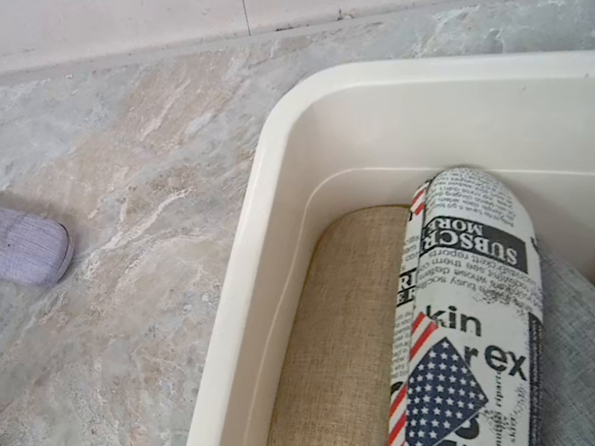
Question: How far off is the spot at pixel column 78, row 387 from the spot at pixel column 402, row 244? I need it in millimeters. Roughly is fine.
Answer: Roughly 278mm.

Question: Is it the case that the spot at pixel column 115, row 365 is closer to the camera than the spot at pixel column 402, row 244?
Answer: No

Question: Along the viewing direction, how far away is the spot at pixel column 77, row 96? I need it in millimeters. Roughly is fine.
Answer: It's 548mm away.

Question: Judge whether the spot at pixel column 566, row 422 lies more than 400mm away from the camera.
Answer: No

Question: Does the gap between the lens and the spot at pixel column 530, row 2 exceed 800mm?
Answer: No

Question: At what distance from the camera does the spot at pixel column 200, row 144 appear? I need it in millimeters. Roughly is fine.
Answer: It's about 489mm away.

